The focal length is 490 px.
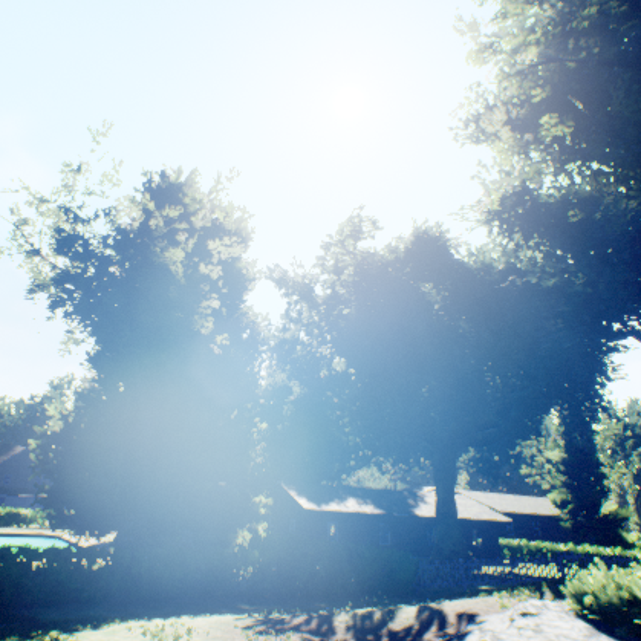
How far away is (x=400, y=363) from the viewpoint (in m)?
38.0

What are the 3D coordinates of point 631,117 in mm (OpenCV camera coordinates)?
(10001, -6665, 17172)

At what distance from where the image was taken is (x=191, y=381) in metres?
27.2

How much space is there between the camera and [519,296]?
3197 cm

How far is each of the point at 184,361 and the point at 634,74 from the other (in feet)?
79.8

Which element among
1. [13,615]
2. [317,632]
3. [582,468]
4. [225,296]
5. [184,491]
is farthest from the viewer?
[582,468]

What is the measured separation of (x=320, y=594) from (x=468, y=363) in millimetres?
19827

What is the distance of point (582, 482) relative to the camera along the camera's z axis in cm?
6507

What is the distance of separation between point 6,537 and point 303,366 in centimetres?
3155

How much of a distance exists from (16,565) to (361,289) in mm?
30606

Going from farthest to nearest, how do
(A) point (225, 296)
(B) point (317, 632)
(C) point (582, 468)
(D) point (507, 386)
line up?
(C) point (582, 468) > (D) point (507, 386) > (A) point (225, 296) > (B) point (317, 632)

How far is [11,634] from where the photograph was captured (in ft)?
32.3

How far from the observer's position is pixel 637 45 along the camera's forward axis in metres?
19.0

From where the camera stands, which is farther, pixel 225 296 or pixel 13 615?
pixel 225 296

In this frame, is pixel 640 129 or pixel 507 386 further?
pixel 507 386

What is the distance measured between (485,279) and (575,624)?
2854cm

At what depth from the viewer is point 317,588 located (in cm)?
2270

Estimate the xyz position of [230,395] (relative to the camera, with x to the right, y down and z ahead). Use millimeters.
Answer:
(-5548, 4521, 29135)

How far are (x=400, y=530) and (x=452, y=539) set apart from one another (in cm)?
654

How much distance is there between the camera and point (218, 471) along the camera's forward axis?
2752 centimetres

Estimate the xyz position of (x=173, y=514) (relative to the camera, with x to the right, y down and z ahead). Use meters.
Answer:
(-7.63, 9.98, 24.69)

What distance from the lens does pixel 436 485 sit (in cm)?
4167

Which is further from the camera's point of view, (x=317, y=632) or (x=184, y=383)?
(x=184, y=383)
